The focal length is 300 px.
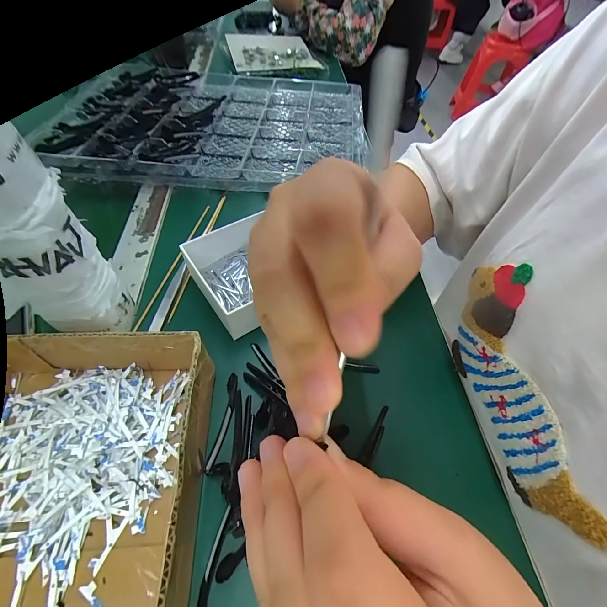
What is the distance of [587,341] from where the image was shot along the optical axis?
165 millimetres

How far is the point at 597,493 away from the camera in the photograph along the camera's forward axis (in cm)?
15.1

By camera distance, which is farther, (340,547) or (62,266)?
(62,266)

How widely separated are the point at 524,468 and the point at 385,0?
3.062 feet

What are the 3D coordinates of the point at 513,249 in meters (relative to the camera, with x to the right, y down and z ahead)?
(0.142, -0.037, 0.204)

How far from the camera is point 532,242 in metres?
0.191

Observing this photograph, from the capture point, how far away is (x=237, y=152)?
1.394 ft

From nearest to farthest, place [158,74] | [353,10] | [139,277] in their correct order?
1. [139,277]
2. [158,74]
3. [353,10]

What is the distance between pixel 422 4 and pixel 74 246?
1.042m

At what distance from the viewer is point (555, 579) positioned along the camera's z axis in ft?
0.603

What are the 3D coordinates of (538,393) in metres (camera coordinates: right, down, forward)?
(0.151, 0.058, 0.194)

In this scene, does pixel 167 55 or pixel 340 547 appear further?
pixel 167 55

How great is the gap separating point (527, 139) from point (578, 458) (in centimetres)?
19.8

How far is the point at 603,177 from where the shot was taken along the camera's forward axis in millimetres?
162

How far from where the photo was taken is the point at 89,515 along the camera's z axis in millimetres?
192

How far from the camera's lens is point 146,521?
0.644 feet

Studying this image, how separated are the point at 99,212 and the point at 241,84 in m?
0.348

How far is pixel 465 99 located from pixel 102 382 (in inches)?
106.25

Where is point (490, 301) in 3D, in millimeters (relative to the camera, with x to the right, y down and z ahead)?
(133, -1, 213)

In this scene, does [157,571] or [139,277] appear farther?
[139,277]

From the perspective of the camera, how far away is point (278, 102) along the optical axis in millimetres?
524

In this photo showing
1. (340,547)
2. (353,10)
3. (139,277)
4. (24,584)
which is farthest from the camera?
(353,10)

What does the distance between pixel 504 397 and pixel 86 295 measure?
12.40 inches
